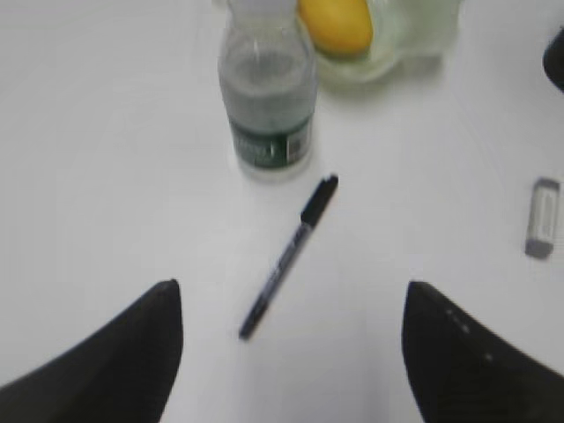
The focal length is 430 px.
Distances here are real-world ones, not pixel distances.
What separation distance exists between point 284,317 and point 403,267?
0.297ft

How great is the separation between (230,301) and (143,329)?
0.682 ft

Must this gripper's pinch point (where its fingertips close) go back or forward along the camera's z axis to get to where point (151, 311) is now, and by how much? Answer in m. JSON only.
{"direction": "back", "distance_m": 0.022}

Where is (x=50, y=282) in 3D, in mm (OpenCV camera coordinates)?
(-159, 59, 301)

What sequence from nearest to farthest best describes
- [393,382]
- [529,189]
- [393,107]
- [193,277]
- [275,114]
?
[275,114], [393,382], [193,277], [529,189], [393,107]

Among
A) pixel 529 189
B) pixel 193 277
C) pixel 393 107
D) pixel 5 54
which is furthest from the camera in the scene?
pixel 5 54

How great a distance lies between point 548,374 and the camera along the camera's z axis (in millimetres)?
75

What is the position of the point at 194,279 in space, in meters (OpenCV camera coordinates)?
(-0.061, 0.058, 0.302)

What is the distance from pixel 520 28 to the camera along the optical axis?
0.400 m

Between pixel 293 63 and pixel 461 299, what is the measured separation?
19.3 centimetres

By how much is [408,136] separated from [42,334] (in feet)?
0.987

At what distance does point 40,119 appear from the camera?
0.358 meters

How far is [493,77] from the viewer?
376mm

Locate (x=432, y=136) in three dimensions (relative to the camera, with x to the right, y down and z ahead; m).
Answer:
(0.121, -0.048, 0.350)

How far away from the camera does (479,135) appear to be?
1.151 ft

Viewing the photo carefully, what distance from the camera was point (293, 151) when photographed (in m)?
0.292

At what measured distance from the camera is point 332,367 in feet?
0.914

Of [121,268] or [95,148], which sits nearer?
[121,268]

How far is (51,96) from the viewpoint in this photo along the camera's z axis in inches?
14.51

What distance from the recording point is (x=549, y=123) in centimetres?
35.6

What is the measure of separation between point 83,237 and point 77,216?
0.059 ft

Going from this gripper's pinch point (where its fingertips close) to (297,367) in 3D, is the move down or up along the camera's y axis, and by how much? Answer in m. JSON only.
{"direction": "down", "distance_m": 0.074}

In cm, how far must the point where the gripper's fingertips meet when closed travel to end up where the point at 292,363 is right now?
17.5

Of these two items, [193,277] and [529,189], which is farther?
[529,189]

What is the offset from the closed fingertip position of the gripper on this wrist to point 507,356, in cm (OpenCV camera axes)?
(3.9, -0.6, -3.9)

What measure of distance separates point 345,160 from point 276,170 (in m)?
0.063

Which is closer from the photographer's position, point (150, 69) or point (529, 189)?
point (529, 189)
